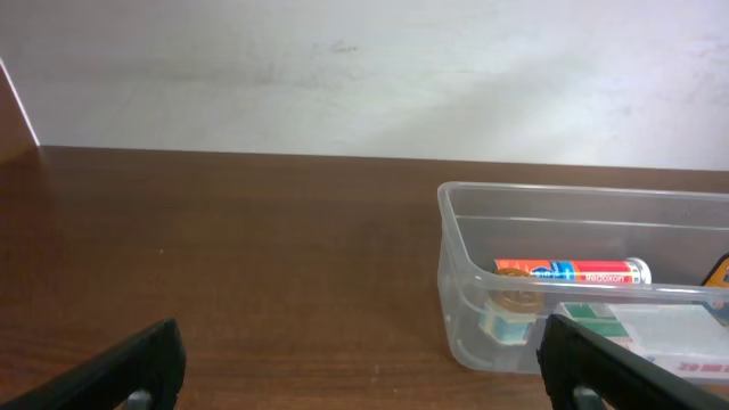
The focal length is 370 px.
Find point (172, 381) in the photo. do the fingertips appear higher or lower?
Higher
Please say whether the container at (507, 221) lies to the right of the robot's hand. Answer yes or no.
Yes
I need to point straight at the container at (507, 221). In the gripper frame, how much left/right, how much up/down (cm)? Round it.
13cm right, 9cm down
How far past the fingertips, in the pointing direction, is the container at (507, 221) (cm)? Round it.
24cm
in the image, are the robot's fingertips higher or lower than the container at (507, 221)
Lower
